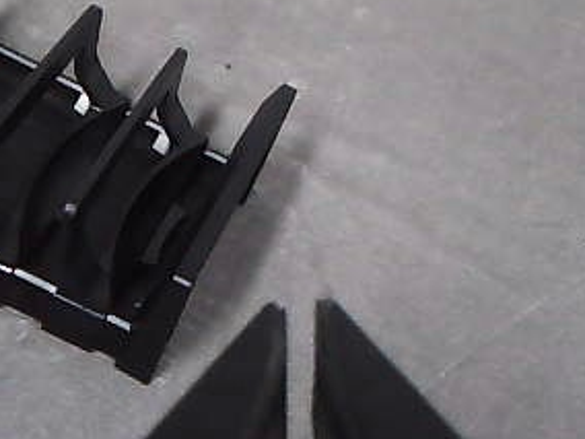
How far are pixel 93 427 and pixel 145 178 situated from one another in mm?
103

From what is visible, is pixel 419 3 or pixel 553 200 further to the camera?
pixel 419 3

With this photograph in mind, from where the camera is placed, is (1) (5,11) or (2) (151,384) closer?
(2) (151,384)

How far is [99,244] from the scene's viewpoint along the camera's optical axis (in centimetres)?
38.9

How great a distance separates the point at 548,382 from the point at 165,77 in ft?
0.769

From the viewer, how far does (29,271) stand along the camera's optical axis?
384mm

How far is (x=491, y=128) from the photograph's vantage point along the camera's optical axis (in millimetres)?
554

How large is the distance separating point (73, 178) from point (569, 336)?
0.852 feet

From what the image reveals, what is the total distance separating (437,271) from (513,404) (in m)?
0.074

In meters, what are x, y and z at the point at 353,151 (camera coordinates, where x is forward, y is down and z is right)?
(0.509, -0.037, 0.033)

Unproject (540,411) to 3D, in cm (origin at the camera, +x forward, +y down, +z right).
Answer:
(45.0, 8.9, 11.6)

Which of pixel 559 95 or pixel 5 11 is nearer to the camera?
pixel 5 11

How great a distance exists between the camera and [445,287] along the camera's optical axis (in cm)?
47.5

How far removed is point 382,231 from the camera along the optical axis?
48.3 cm

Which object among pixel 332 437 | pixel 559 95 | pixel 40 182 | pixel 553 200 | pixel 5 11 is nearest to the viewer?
pixel 332 437

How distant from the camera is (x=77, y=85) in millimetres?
443

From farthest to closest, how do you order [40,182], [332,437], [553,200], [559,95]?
[559,95] → [553,200] → [40,182] → [332,437]

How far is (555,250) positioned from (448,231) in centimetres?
6.4

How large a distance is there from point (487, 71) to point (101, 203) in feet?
0.955

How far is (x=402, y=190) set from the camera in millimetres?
504

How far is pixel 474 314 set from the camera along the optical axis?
47.1 cm

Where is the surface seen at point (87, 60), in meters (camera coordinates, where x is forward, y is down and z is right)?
(0.427, -0.074, -0.095)

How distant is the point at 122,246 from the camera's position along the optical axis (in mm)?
388
